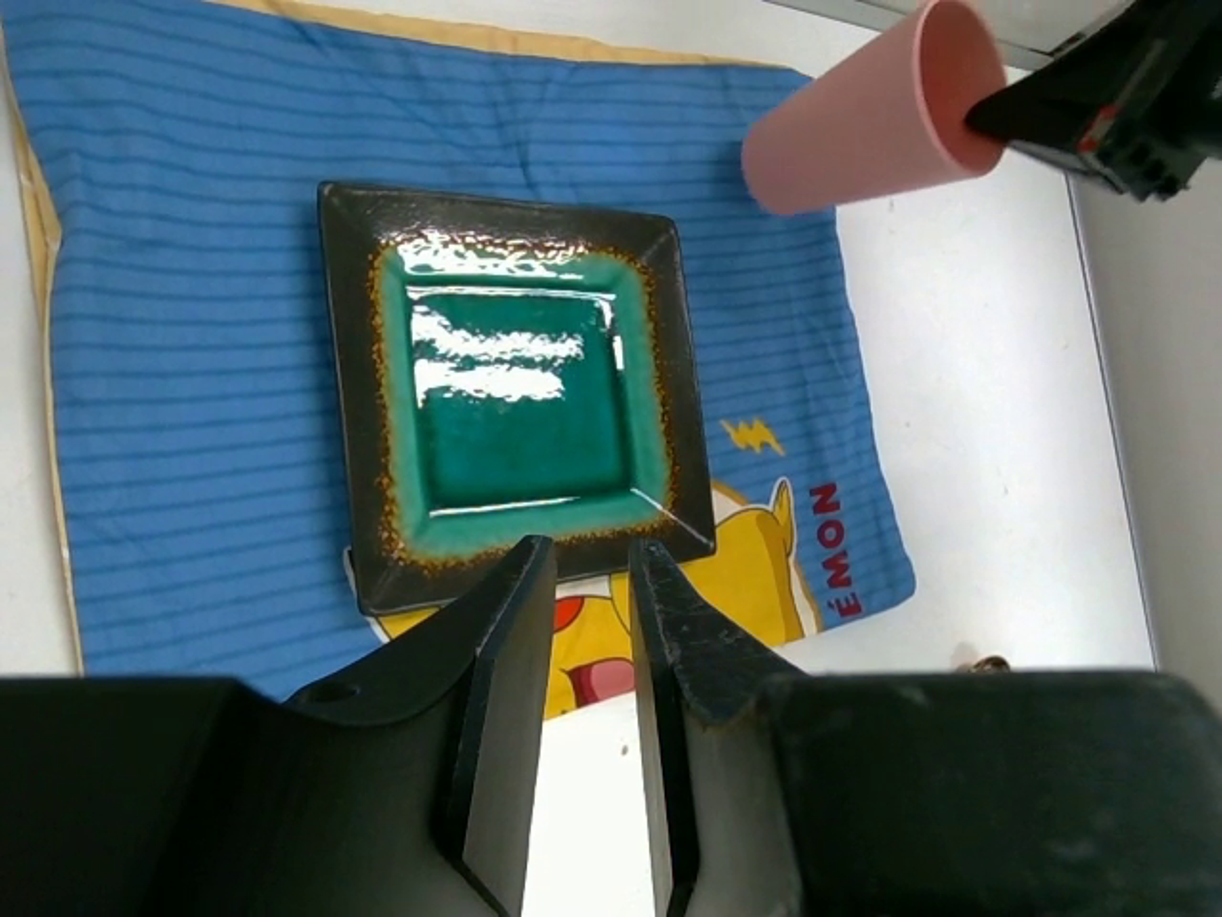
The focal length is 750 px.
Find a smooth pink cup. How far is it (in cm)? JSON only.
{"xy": [875, 128], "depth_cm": 37.1}
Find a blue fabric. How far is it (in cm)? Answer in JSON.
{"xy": [188, 123], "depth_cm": 33.7}
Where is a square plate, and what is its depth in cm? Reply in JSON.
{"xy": [520, 396], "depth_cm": 40.5}
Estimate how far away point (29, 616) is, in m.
0.300
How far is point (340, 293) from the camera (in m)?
0.354
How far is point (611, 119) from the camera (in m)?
0.446
